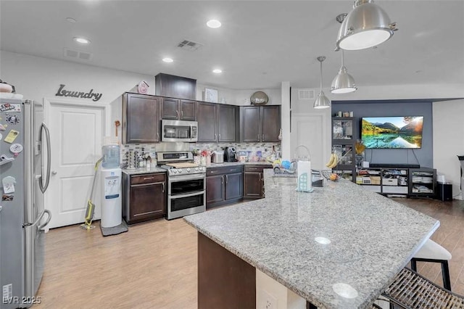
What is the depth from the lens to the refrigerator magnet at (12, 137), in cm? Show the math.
Edges: (15, 130), (7, 143)
Physical size parallel to the image plane: about 12.1 cm
Size in the image = sqrt((15 - 7)^2 + (143 - 130)^2) = 15 px
Focal length: about 230 px
Distance from the camera = focal length * physical size / size in the image = 230 * 12.1 / 15 = 185.5 cm
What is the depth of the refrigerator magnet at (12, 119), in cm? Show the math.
Edges: (5, 119), (19, 119)
Physical size parallel to the image plane: about 11.8 cm
Size in the image = 19 - 5 = 14 px
Distance from the camera = focal length * physical size / size in the image = 230 * 11.8 / 14 = 193.9 cm
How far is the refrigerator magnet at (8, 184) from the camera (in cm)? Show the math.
Edges: (8, 176), (8, 193)
Physical size parallel to the image plane: about 14.3 cm
Size in the image = 193 - 176 = 17 px
Distance from the camera = focal length * physical size / size in the image = 230 * 14.3 / 17 = 193.5 cm
